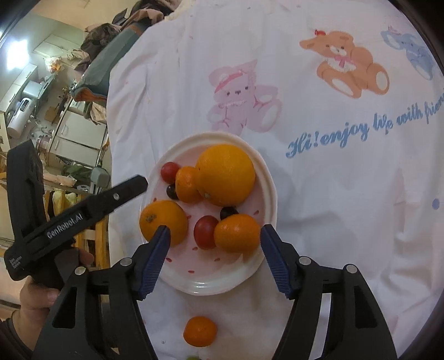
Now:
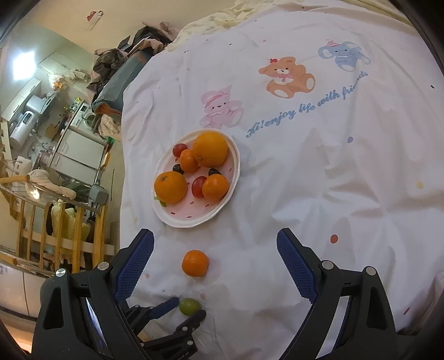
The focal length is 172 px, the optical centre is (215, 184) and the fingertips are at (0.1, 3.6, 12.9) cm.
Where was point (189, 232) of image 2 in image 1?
[193, 299]
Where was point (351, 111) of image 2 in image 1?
[437, 149]
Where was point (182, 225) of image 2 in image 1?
[182, 286]
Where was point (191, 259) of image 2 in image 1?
[196, 335]
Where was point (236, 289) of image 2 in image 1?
out of view
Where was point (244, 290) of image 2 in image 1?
out of view
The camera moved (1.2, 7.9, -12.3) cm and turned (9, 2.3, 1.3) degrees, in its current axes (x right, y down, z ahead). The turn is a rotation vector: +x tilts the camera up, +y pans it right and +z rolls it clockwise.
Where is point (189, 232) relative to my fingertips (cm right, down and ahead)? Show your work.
Same point in image 1: (193, 299)
Lens distortion: too large to triangulate
Depth by eye ≈ 28.5 cm
Right of the camera ≈ -4.4 cm
Down from the camera ≈ 8.4 cm
Offset = (right, down, depth) − fingertips = (-4.4, 8.4, 28.5) − (0.1, 3.6, 12.9) = (-4.5, 4.8, 15.6) cm
If I closed now, would that point be between the fingertips? no
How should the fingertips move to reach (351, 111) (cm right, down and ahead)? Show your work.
Same point in image 1: (437, 149)
Lens distortion: too large to triangulate
Depth by eye ≈ 18.2 cm
Right of the camera ≈ 20.8 cm
Down from the camera ≈ -11.1 cm
Offset = (right, down, depth) − fingertips = (20.8, -11.1, 18.2) − (0.1, 3.6, 12.9) = (20.7, -14.7, 5.3) cm
If I closed now, would that point be between the fingertips? no
